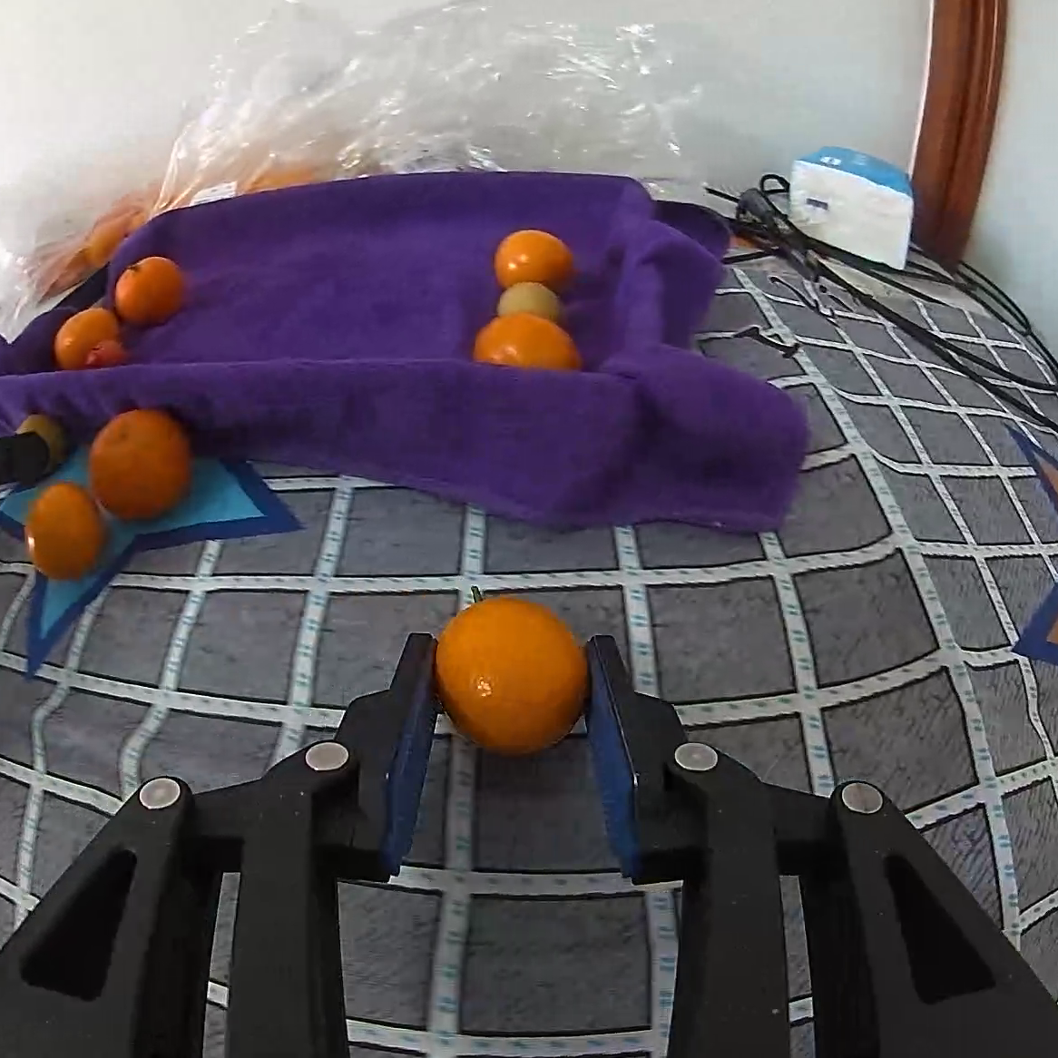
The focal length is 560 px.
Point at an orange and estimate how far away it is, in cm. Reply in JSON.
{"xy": [507, 659], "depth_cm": 10.2}
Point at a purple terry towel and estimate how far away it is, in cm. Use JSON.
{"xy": [320, 339], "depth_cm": 22.4}
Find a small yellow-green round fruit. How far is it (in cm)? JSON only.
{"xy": [523, 298], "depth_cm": 20.5}
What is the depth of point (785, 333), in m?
0.21
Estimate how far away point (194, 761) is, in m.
0.11
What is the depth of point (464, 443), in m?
0.15
